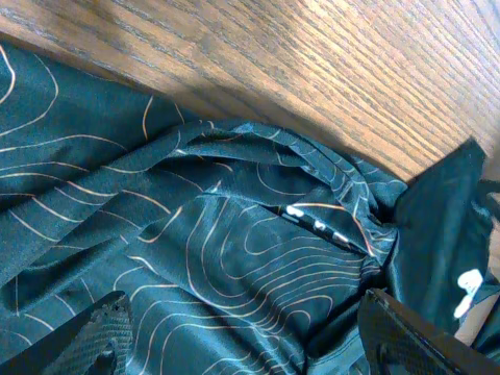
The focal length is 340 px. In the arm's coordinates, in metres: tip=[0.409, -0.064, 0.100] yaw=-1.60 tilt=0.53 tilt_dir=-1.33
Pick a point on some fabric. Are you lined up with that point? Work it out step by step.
Fabric: at (92, 194)
Spot straight below the gripper: (154, 201)
Gap right in the picture ≈ -0.028 m
Gap up in the picture ≈ 0.008 m
Picture right, in the arm's axes = (cos(yaw), sin(yaw)) = (cos(-1.60), sin(-1.60)) = (-0.029, -1.000)
Picture up, in the arm's axes = (-sin(yaw), cos(yaw)) = (1.000, -0.029)
Move = gap right × picture right + gap up × picture up = -0.028 × (-0.029, -1.000) + 0.008 × (1.000, -0.029) = (0.009, 0.028) m
New position = tip + move = (0.409, -0.064) + (0.009, 0.028) = (0.418, -0.036) m
Length of the move = √(0.009² + 0.028²) = 0.029 m
Lined up (within 0.02 m)? 0.029 ≥ 0.02, so no
